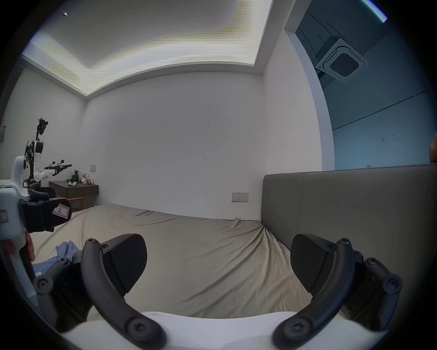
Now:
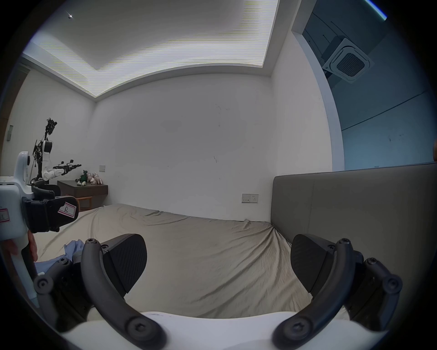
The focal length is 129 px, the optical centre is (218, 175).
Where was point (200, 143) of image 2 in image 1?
[190, 142]
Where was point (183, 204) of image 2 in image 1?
[173, 204]
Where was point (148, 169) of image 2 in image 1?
[139, 168]
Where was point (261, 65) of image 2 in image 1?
[252, 64]
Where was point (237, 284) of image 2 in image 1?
[225, 284]
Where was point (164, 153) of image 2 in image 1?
[154, 152]
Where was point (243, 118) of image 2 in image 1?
[234, 117]
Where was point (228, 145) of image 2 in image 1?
[218, 144]
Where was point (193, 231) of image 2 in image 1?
[183, 231]
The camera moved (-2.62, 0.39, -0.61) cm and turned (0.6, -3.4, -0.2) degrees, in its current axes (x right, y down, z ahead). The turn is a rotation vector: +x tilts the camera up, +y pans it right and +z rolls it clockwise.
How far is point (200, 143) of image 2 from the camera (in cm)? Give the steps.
Match in image 1: (190, 142)
Lens distortion: small
Corrected for the turn = (190, 142) rotated by (-0.6, 3.4, 0.2) degrees = (198, 144)
Disparity in x = 198 - 200 = -2 px, too small to triangulate
Depth by eye ≈ 142.2 cm
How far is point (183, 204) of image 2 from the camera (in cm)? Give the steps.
Match in image 1: (173, 204)
Lens distortion: small
Corrected for the turn = (173, 204) rotated by (-0.6, 3.4, 0.2) degrees = (181, 205)
Disparity in x = 181 - 183 = -2 px, too small to triangulate
Depth by eye ≈ 141.8 cm
